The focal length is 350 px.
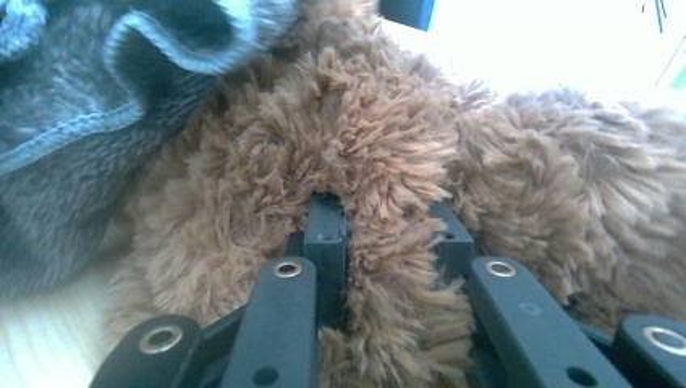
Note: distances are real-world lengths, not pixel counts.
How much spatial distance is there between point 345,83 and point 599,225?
0.071 m

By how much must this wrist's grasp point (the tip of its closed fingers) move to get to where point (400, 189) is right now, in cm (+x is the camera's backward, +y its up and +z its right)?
(2.8, 0.9, 0.5)

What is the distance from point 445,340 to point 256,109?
0.252 ft

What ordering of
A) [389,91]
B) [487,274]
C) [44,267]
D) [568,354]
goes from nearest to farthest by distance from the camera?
[568,354], [487,274], [389,91], [44,267]

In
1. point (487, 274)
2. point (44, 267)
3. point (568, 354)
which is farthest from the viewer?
point (44, 267)

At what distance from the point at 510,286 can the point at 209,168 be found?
88 millimetres

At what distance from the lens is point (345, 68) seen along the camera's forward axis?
0.309 feet

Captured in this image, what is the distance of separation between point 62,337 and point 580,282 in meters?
0.180

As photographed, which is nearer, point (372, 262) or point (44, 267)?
point (372, 262)

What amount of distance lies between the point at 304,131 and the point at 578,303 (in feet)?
0.275

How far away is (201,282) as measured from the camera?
0.326ft

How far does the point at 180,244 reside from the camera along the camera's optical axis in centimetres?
10.9

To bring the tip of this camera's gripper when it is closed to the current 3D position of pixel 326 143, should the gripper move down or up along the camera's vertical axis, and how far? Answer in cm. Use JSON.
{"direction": "up", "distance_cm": 2.2}

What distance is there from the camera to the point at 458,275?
0.256 ft

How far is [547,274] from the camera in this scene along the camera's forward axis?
0.088 m

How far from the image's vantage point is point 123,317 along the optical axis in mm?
122

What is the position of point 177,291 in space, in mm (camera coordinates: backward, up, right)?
(-103, -29, -49)

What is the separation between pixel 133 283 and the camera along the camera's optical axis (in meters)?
0.127

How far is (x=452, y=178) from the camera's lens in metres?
0.091

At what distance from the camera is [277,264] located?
75 millimetres

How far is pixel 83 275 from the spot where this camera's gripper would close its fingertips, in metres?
0.138

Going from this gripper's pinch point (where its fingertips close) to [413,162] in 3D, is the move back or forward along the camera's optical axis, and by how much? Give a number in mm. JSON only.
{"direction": "back", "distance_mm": 25}

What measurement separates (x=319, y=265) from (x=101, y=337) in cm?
11.0

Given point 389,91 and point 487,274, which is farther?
point 389,91

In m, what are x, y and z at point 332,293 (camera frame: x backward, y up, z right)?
(-0.080, -0.022, -0.002)

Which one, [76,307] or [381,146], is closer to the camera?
[381,146]

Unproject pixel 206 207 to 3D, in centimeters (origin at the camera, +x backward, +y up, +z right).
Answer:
(-10.7, -0.4, -4.1)
